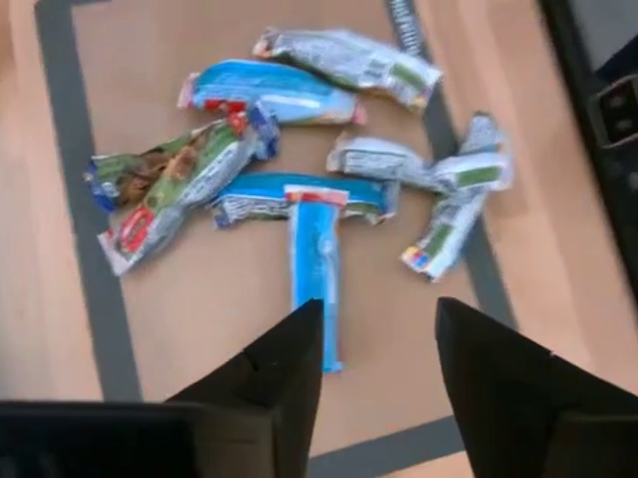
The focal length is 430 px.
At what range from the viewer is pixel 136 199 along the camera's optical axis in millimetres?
303

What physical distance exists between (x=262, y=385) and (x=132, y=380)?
27.0 centimetres

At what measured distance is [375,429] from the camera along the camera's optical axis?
295 millimetres

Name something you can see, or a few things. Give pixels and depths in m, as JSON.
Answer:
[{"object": "red-and-green multicoloured bar", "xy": [170, 186], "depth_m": 0.282}, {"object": "blue-and-white granola bar", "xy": [313, 271], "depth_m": 0.285}]

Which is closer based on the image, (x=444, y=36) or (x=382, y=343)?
(x=382, y=343)

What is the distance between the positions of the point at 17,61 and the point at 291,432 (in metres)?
0.38

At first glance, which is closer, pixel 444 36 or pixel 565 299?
pixel 565 299

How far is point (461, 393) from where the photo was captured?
0.285 ft

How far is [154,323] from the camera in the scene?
0.30 m

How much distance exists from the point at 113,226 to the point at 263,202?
4.39 inches

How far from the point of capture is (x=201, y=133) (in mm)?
285

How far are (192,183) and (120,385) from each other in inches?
5.73

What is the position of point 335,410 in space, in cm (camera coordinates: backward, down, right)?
(-29.6, 11.9, 1.2)

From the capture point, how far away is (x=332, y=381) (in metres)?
0.30

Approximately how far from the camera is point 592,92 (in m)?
0.34

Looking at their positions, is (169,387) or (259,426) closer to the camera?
(259,426)

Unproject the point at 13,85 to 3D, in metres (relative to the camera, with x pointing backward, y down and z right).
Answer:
(-0.326, -0.115, -0.229)

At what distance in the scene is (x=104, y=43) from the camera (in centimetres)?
33.5
